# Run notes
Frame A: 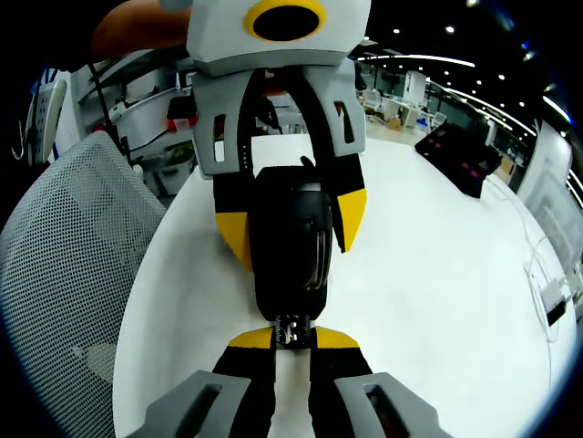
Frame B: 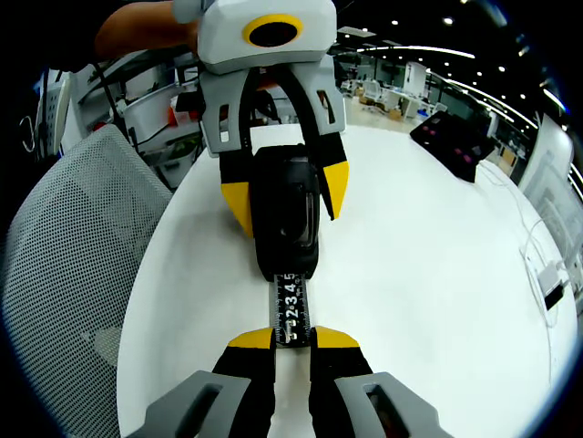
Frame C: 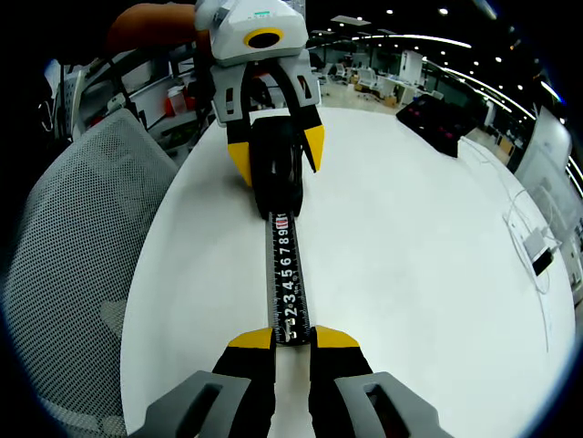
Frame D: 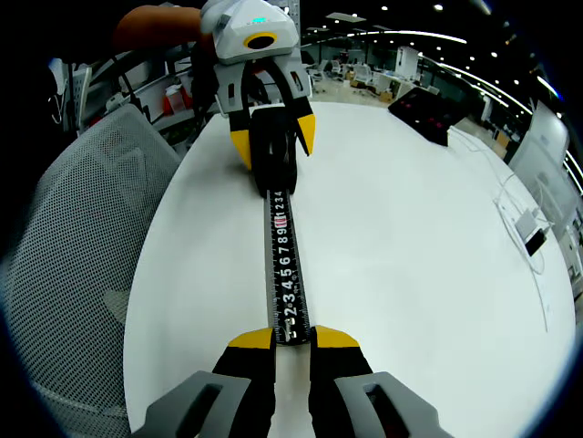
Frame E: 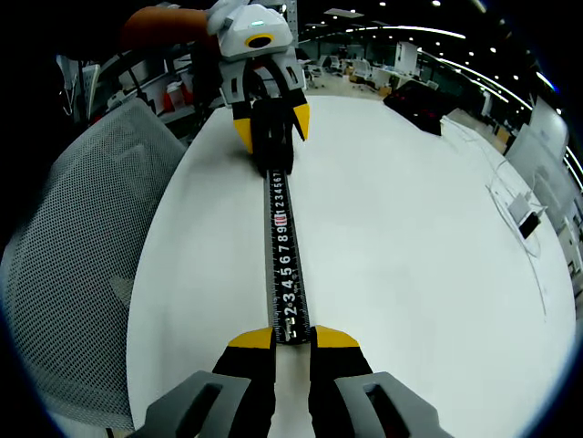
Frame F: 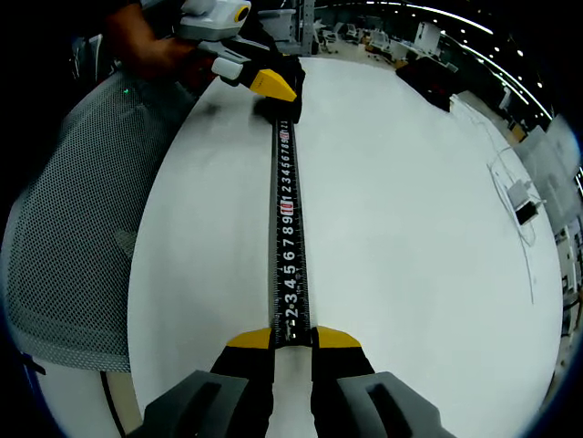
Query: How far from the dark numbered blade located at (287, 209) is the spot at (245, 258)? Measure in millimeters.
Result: 51 millimeters
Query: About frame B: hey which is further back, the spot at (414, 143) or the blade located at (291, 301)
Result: the spot at (414, 143)
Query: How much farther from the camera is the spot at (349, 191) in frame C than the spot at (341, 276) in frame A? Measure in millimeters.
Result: 50 millimeters
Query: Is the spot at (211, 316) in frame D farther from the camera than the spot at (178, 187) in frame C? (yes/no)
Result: no
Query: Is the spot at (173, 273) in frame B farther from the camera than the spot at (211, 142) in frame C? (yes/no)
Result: no
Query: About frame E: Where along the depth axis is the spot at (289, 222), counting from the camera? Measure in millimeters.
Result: 172 millimeters
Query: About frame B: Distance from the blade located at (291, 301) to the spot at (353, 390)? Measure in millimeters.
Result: 86 millimeters
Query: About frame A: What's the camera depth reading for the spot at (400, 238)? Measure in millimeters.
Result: 190 millimeters
